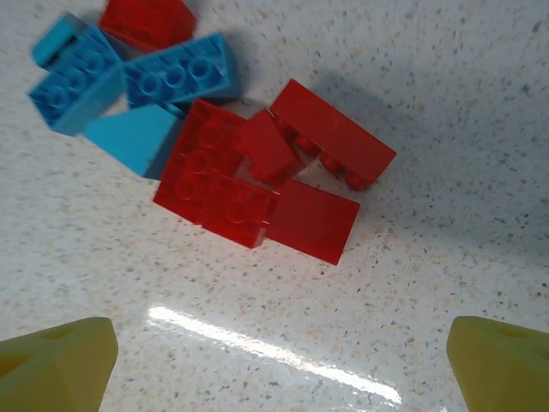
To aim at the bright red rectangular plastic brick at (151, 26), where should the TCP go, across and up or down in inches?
Left by 2.9 inches and up by 3.2 inches.

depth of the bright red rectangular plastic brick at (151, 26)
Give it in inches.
7.6 inches.

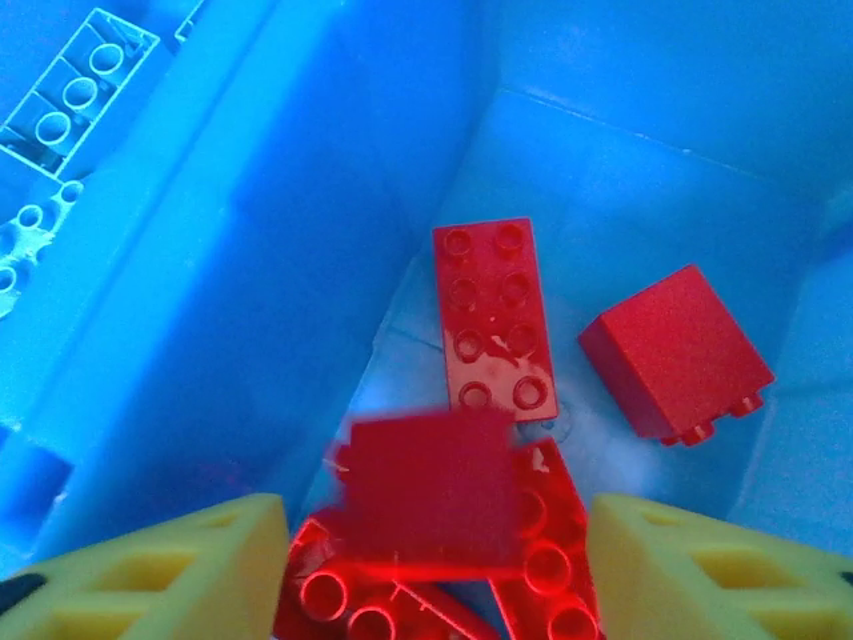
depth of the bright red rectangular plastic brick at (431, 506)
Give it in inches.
5.0 inches.

